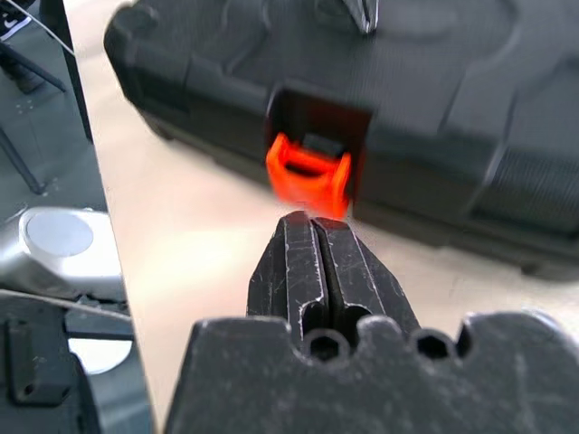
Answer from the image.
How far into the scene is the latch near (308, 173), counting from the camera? 0.134 meters
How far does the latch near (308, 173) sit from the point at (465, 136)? 0.053 meters
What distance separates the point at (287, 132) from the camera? 0.142 meters
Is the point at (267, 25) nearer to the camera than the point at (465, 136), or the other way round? the point at (465, 136)
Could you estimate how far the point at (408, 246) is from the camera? 0.154 meters
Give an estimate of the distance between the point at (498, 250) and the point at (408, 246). 0.034 meters
